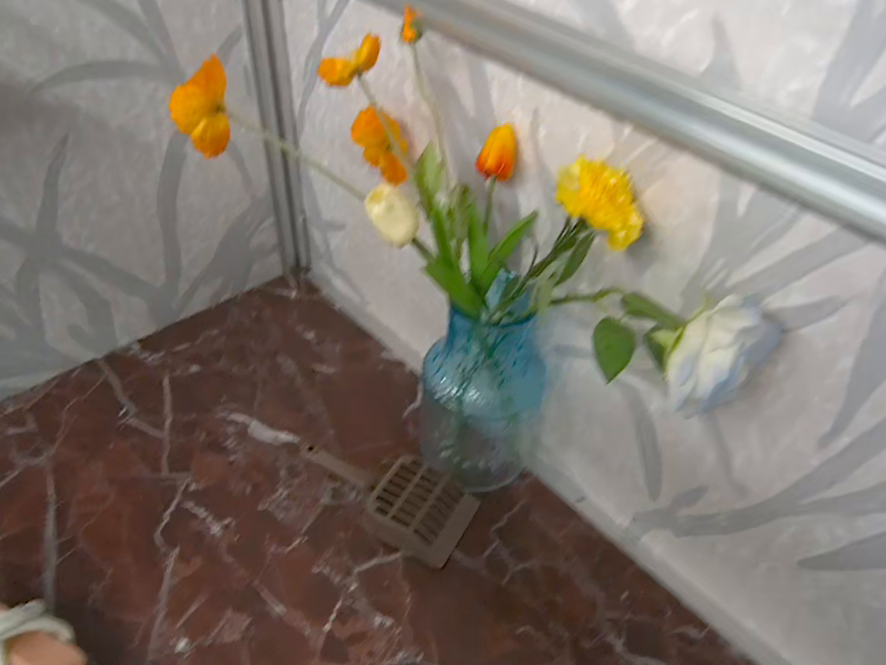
1. In this image, is the vase located at <485, 372> narrower than 0.05 m?
no
2. Can you estimate how far the slotted scoop located at <418, 509> is from the vase located at <485, 372>? Round it.
0.14 m
